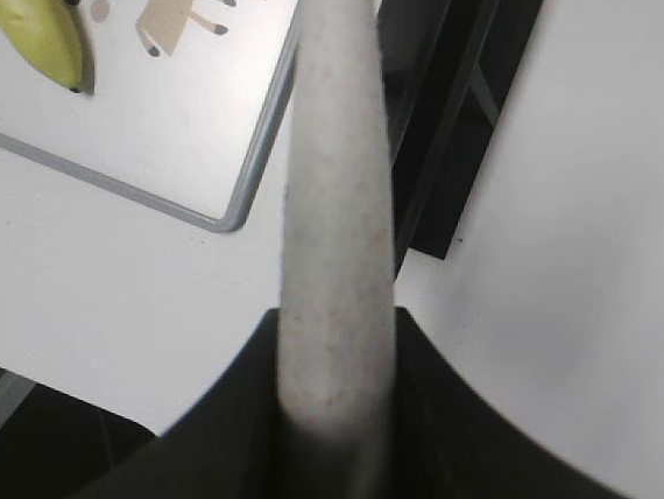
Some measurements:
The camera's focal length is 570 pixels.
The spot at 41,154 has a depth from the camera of 0.337 m.
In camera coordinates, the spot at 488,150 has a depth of 0.308 m.
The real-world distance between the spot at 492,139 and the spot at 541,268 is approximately 0.077 m.
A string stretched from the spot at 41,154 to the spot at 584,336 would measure 0.327 m.
